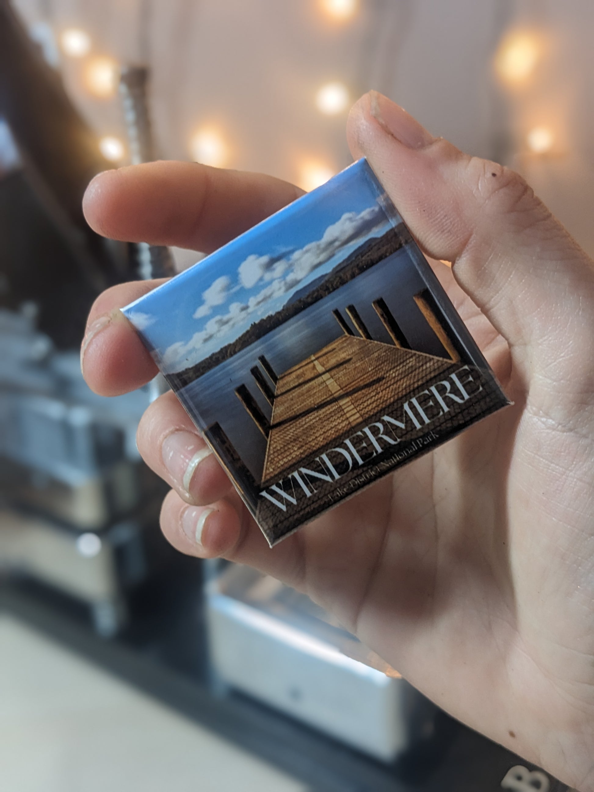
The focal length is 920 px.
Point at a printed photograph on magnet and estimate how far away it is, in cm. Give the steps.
Position in the image: (316, 352)
Endpoints: (192, 419), (440, 286)
Span in pixels = √((440 - 192)² + (419 - 286)²) = 281 px
Physical span ≈ 4.9 cm
Distance = focal length · physical span / span in pixels = 920 · 4.9 / 281 = 16.0 cm
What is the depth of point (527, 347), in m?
0.16
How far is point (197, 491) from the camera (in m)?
0.17
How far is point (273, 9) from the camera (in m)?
0.23
